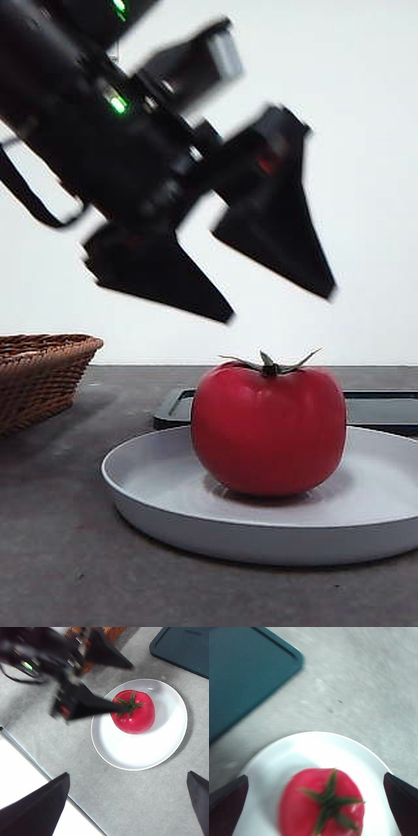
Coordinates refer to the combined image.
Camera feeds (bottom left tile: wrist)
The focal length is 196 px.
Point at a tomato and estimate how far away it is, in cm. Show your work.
Location: (134, 712)
Edges: (130, 733), (136, 690)
Span in pixels = sqrt((136 - 130)^2 + (733 - 690)^2) = 43 px
Physical span ≈ 7.4 cm
Depth = focal length * physical span / span in pixels = 196 * 7.4 / 43 = 33.7 cm
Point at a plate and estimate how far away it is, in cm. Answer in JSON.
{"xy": [160, 745], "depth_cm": 35.2}
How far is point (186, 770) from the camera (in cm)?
32.7
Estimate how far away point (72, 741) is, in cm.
41.8
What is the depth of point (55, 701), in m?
0.250
